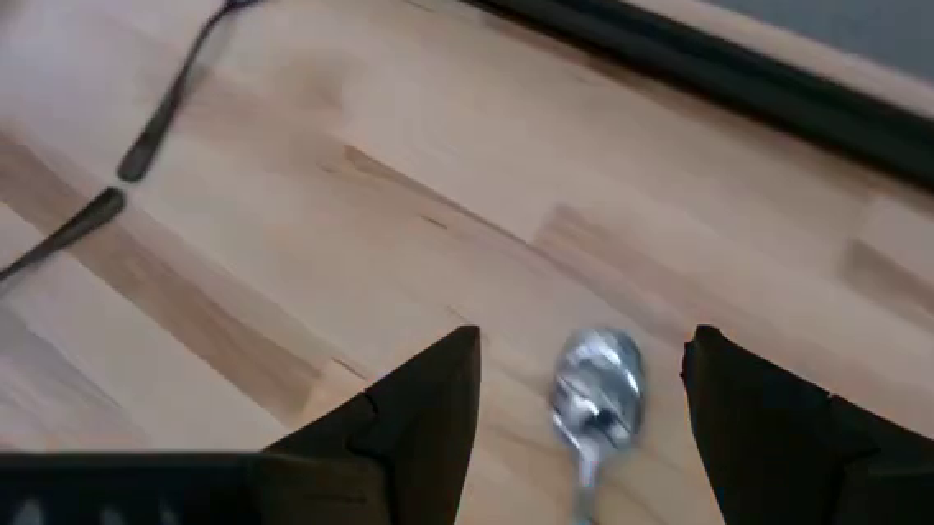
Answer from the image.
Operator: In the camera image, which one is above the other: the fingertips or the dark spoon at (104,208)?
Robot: the dark spoon at (104,208)
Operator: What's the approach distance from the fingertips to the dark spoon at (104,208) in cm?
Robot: around 19.3 cm
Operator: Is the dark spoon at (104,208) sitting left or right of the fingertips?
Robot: left
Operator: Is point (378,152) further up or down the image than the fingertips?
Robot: up
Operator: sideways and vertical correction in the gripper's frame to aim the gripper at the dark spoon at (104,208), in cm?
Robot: 25.4 cm to the left / 2.2 cm down
